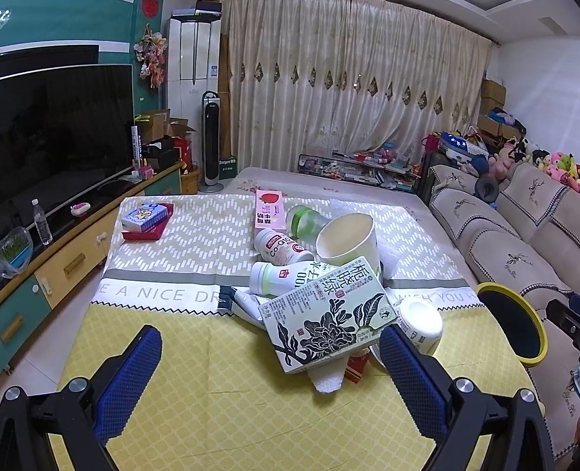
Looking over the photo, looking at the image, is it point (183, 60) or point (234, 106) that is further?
point (234, 106)

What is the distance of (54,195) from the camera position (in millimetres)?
1082

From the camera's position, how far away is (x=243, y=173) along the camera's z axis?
8.331 feet

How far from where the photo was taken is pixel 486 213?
153.2cm

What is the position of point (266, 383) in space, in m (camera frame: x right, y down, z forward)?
(-0.021, 0.143, 0.228)

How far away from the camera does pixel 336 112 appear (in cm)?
270.8

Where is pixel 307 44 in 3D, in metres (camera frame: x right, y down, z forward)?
(0.232, -2.031, 2.294)

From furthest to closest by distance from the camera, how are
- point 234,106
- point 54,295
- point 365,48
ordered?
point 234,106, point 365,48, point 54,295

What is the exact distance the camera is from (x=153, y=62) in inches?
68.54

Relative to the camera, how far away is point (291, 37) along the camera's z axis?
225.8 cm

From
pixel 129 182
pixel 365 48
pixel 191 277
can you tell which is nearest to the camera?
pixel 191 277

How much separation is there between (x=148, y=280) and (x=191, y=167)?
88.43 inches

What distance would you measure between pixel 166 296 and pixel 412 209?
224.8cm

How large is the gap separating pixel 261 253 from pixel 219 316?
0.119m

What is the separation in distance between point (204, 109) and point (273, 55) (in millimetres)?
1021

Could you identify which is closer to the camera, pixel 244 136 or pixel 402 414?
pixel 402 414

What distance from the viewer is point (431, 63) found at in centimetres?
215.3

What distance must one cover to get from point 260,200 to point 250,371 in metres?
0.311

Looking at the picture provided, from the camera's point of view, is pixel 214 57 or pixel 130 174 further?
pixel 214 57

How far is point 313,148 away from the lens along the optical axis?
2892 millimetres

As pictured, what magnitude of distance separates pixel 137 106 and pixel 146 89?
8.17 inches

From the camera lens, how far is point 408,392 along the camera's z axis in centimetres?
7.7

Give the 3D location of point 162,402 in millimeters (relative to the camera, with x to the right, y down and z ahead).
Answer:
(-116, 153, 189)
